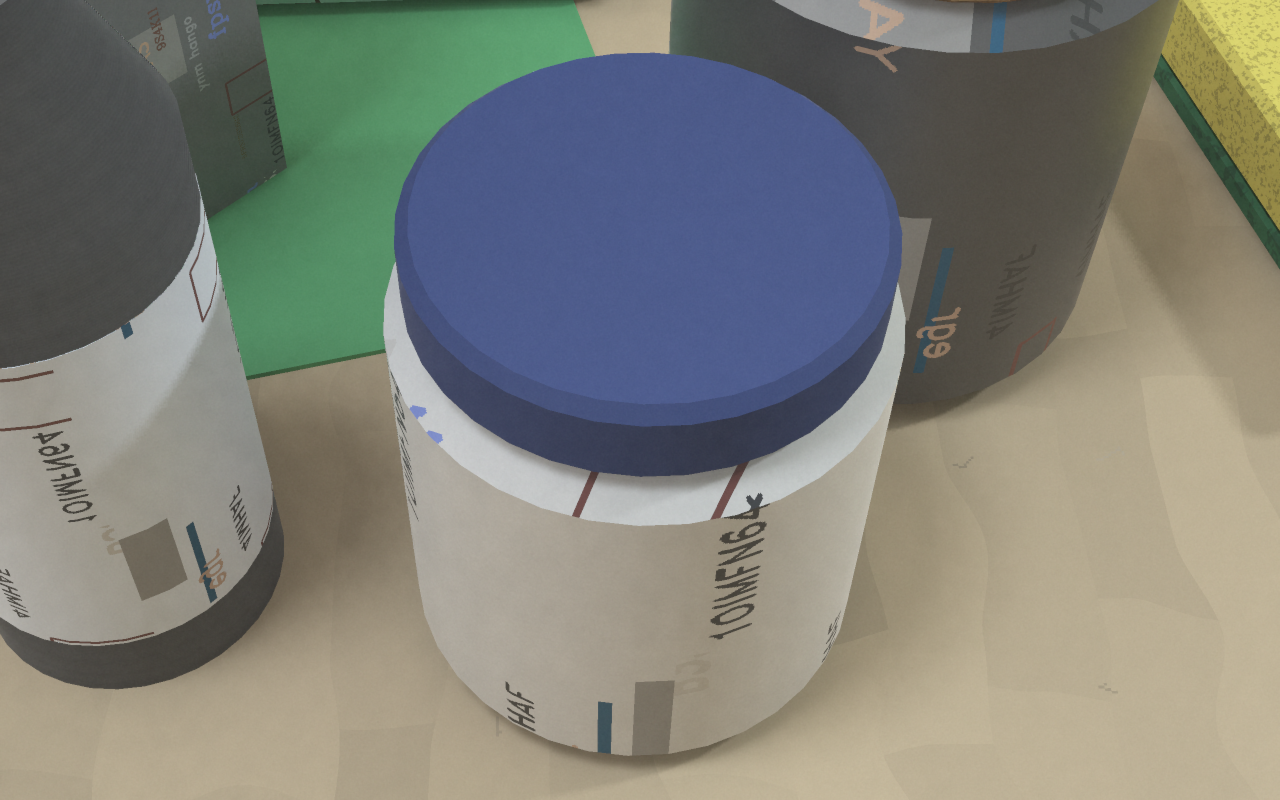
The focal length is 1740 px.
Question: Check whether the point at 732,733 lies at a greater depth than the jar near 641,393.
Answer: Yes.

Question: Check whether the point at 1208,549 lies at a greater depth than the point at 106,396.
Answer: Yes.

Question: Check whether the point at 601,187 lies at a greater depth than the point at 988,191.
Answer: No.

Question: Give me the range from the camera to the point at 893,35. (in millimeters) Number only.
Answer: 263

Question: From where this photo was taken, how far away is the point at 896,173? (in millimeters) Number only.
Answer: 283

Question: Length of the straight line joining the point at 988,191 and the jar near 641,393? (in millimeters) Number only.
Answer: 94

